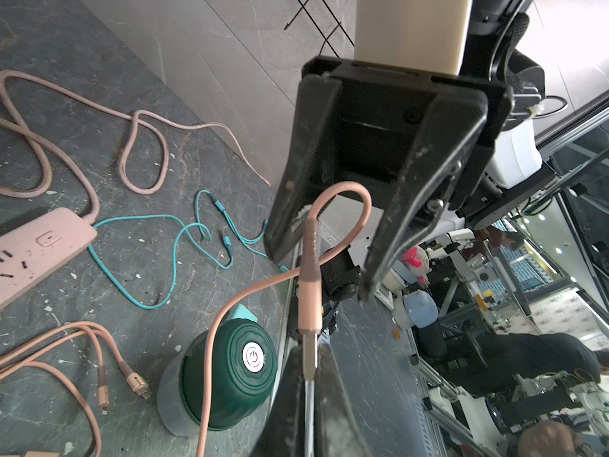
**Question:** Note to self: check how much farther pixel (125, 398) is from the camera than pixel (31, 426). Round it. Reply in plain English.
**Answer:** It's 5 cm farther away.

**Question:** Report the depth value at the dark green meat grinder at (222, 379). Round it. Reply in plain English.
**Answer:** Around 23 cm.

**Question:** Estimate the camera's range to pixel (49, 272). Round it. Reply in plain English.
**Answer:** Around 26 cm.

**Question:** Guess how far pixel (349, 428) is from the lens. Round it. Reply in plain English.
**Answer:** Somewhere near 6 cm.

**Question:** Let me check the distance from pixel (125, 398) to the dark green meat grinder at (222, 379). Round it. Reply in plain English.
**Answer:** Looks like 11 cm.

